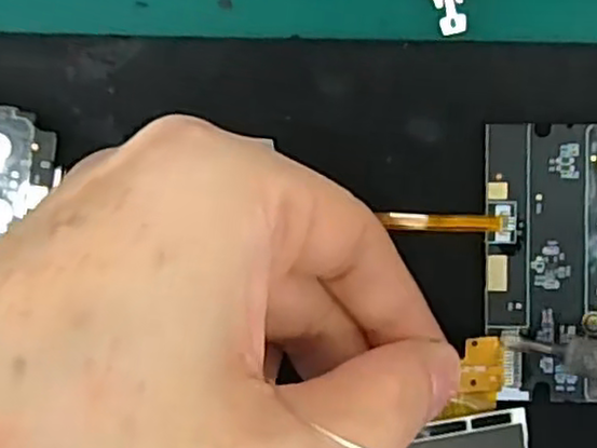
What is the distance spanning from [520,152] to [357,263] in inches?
1.76

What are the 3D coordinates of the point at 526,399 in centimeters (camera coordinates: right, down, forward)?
(5.1, 3.9, 16.4)

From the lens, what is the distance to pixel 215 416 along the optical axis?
0.109m

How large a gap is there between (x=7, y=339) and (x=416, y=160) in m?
0.094

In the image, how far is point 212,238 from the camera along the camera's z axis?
115 mm

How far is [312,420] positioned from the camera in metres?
0.121

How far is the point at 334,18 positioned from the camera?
190mm

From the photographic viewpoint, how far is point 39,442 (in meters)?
0.099

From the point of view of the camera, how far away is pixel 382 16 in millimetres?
187

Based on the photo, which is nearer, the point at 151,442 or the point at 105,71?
the point at 151,442

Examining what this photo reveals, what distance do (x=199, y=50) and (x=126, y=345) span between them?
8.4 centimetres

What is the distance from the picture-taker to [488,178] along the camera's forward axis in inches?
6.35

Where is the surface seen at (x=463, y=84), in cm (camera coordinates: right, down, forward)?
(3.7, -3.2, 16.3)

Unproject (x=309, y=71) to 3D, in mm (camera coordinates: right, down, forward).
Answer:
(3, -34, 166)

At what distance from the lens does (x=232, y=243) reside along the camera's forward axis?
0.117 meters

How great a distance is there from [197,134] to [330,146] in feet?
0.157

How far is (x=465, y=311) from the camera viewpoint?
6.53 inches

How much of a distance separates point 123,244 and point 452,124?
0.084 meters
